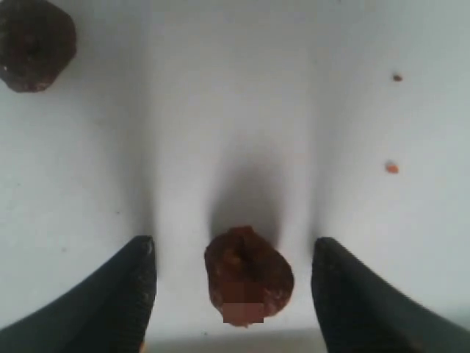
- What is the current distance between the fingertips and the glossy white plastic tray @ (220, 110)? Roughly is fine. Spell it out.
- Five centimetres.
